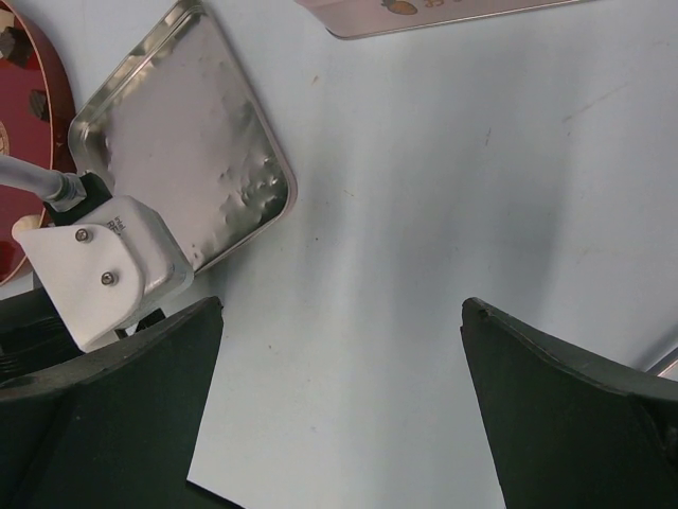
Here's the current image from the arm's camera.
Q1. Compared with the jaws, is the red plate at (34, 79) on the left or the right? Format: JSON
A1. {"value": "left"}

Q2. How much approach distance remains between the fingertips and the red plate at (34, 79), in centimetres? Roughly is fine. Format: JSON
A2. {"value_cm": 30}

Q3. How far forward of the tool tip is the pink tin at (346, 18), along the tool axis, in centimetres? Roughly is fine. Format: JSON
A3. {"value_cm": 17}

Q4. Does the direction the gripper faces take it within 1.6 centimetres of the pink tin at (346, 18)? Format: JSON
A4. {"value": false}

